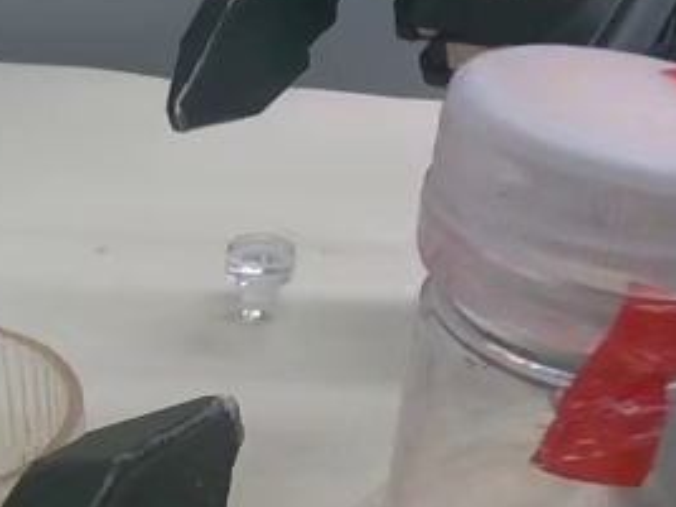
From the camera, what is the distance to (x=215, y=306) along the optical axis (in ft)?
1.420

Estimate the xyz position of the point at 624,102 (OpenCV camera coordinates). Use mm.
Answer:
(27, -14, 91)

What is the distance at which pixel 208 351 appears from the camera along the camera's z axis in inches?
15.85

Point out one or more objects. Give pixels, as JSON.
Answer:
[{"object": "small clear stopper", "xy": [261, 263]}]

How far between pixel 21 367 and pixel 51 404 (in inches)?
0.53

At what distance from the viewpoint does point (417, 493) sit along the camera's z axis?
0.383ft

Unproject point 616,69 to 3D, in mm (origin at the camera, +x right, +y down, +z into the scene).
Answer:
(29, -19, 101)

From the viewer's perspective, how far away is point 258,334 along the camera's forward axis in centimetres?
41.7

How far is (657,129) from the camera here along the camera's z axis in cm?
8.5

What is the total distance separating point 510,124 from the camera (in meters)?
0.085

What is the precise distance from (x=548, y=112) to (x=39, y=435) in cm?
17.7

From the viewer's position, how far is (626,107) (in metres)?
0.090

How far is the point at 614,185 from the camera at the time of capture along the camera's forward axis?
0.263ft

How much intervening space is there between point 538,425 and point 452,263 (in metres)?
0.018
